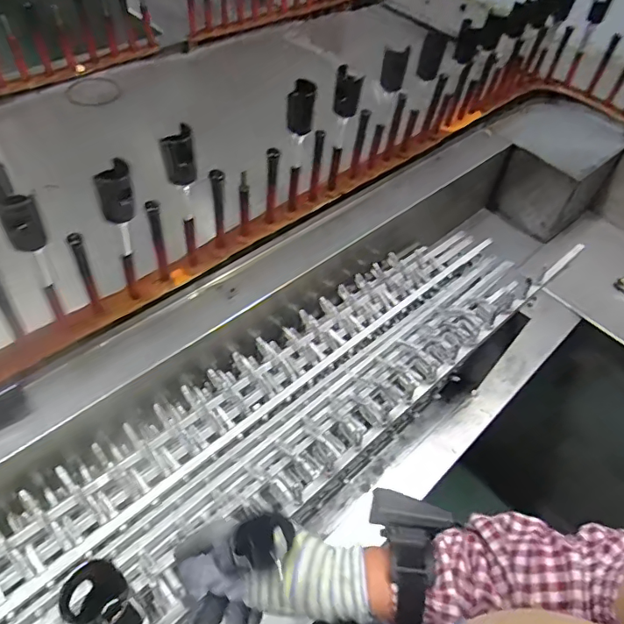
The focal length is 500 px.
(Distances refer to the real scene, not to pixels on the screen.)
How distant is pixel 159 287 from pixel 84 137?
56.2cm

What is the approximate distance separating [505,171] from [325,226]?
497 mm

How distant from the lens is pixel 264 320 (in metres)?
0.865

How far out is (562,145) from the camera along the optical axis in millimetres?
1196

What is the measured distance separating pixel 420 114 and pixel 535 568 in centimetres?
84.5

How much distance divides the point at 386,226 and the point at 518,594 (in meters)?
0.768

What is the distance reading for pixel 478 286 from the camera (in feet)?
3.181

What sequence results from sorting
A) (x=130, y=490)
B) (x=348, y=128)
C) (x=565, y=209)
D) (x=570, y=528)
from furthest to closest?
(x=570, y=528) > (x=565, y=209) > (x=348, y=128) > (x=130, y=490)

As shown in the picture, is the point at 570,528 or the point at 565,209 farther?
the point at 570,528

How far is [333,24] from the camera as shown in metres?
1.416

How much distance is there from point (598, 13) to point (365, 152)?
0.691 metres

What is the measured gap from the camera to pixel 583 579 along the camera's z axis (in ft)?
1.126

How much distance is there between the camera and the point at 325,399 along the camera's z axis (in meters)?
0.758

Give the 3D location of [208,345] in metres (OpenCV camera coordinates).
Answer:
(-0.169, 0.055, 0.814)

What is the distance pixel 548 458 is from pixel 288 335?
91.7 centimetres

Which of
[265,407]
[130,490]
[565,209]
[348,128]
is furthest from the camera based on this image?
[565,209]

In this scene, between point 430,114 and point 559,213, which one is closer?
point 430,114

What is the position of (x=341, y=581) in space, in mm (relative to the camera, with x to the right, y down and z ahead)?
(23, 207, 384)

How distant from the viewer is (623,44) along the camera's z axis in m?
1.124

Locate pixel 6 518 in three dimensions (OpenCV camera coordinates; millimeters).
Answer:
(-383, 259, 627)

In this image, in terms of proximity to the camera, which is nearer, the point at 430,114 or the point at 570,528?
the point at 430,114

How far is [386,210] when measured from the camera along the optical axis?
101.5 centimetres

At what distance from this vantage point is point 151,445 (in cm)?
67.8
